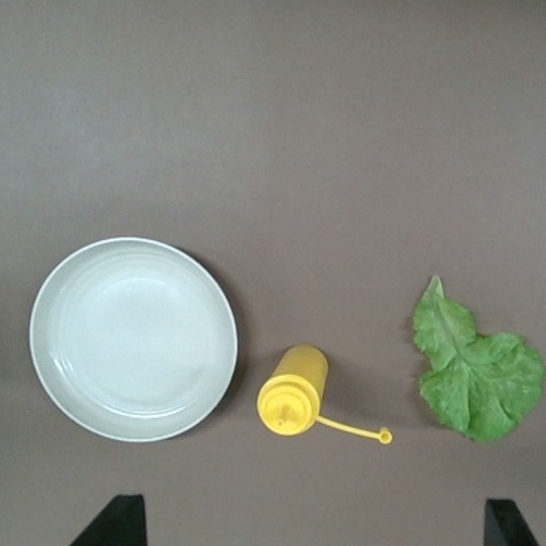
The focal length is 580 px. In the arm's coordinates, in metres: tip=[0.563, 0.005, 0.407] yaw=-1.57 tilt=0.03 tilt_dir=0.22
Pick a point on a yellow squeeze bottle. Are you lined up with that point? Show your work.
Yellow squeeze bottle: pixel (296, 390)
Going straight down, the gripper lands at: (346, 326)
Offset right in the picture ≈ -0.036 m
Offset up in the picture ≈ -0.028 m
Picture right, in the arm's axes = (cos(yaw), sin(yaw)) = (cos(-1.57), sin(-1.57)) = (0.001, -1.000)
Picture up, in the arm's axes = (-sin(yaw), cos(yaw)) = (1.000, 0.001)
Move = offset right · picture right + offset up · picture up = -0.036 · (0.001, -1.000) + (-0.028) · (1.000, 0.001) = (-0.028, 0.036) m
Target = tip + move = (0.563, 0.005) + (-0.028, 0.036) = (0.535, 0.041) m
Length of the move = √((-0.028)² + 0.036²) = 0.046 m
Lined up (within 0.02 m)? 0.046 ≥ 0.02, so no
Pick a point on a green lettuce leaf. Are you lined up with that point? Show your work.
Green lettuce leaf: pixel (478, 375)
Going straight down, the gripper lands at: (346, 326)
Offset right in the picture ≈ 0.127 m
Offset up in the picture ≈ -0.048 m
Picture right, in the arm's axes = (cos(yaw), sin(yaw)) = (cos(-1.57), sin(-1.57)) = (0.001, -1.000)
Picture up, in the arm's axes = (-sin(yaw), cos(yaw)) = (1.000, 0.001)
Move = offset right · picture right + offset up · picture up = 0.127 · (0.001, -1.000) + (-0.048) · (1.000, 0.001) = (-0.048, -0.127) m
Target = tip + move = (0.563, 0.005) + (-0.048, -0.127) = (0.515, -0.122) m
Length of the move = √((-0.048)² + (-0.127)²) = 0.136 m
Lined up (within 0.02 m)? 0.136 ≥ 0.02, so no
